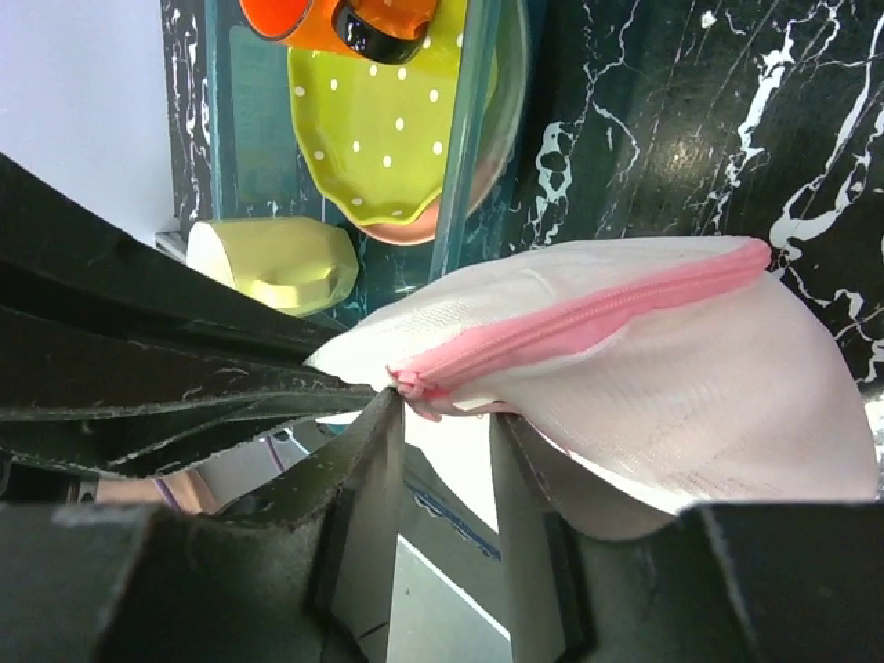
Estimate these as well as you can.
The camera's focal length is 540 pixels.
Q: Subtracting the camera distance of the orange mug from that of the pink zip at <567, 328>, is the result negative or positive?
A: Negative.
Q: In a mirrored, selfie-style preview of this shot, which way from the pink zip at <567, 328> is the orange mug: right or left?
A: Right.
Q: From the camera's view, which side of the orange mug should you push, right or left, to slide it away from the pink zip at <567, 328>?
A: Right.
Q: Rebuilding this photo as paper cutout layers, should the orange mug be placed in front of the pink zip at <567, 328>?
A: No.
